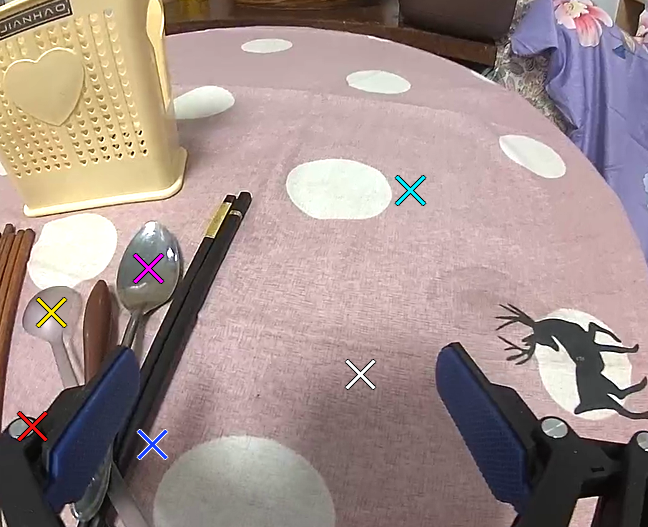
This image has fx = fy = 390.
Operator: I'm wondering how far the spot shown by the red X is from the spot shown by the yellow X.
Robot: about 14.7 centimetres
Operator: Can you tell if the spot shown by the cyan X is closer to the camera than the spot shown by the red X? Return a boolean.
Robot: false
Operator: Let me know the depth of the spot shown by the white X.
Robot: about 16.8 centimetres
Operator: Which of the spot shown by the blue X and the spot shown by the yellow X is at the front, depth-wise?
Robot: the spot shown by the blue X
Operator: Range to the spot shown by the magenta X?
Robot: about 18.7 centimetres
